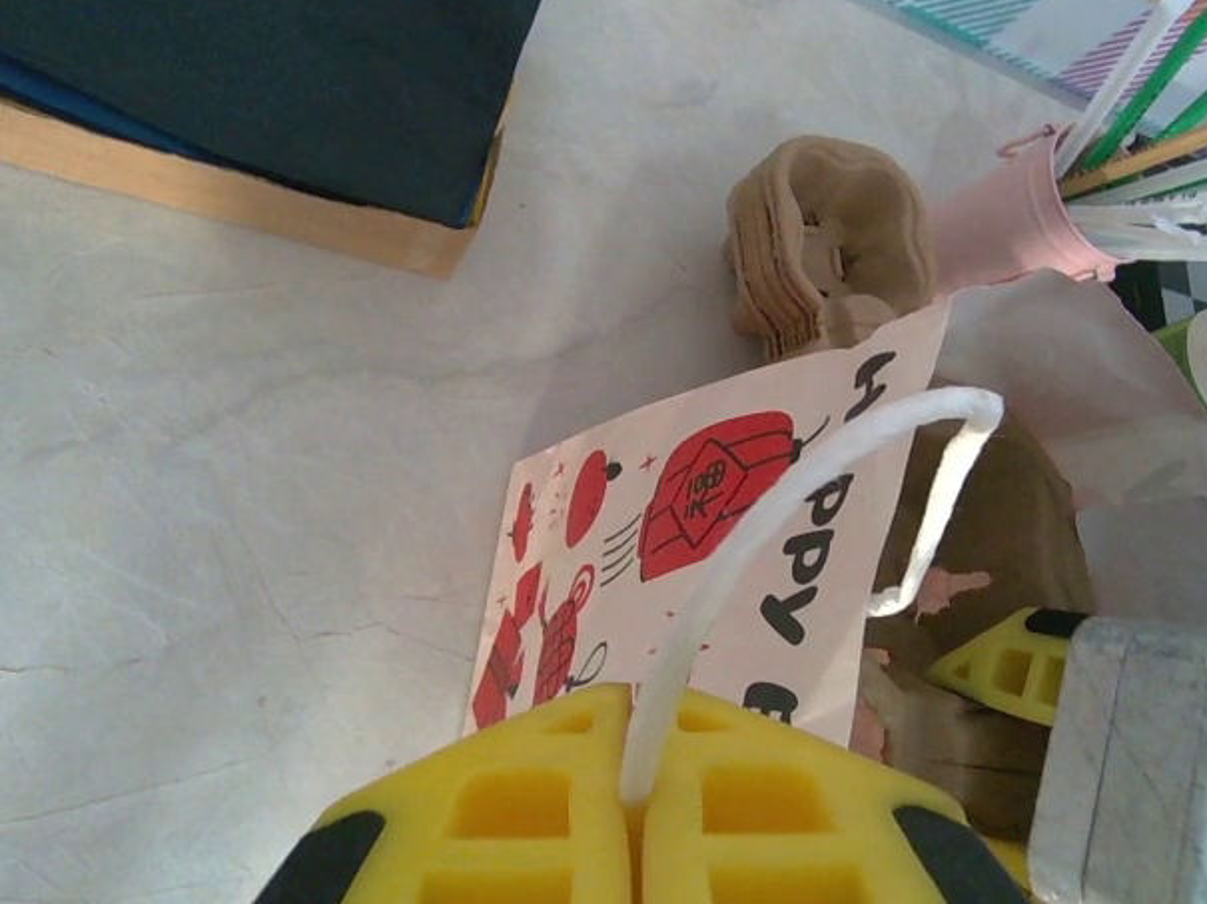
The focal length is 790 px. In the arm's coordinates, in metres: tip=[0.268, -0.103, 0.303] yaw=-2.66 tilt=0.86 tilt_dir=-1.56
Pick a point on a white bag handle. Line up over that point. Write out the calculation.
White bag handle: pixel (848, 446)
Spot straight below the gripper: (327, 677)
Gap right in the picture ≈ 0.006 m
Gap up in the picture ≈ 0.027 m
Picture right, in the arm's axes = (cos(yaw), sin(yaw)) = (cos(-2.66), sin(-2.66)) = (-0.886, -0.463)
Picture up, in the arm's axes = (-sin(yaw), cos(yaw)) = (0.463, -0.886)
Move = gap right × picture right + gap up × picture up = 0.006 × (-0.886, -0.463) + 0.027 × (0.463, -0.886) = (0.007, -0.027) m
Target = tip + move = (0.268, -0.103) + (0.007, -0.027) = (0.275, -0.130) m
Length of the move = √(0.007² + (-0.027)²) = 0.028 m
Lined up already (within 0.02 m)? 0.028 ≥ 0.02, so no
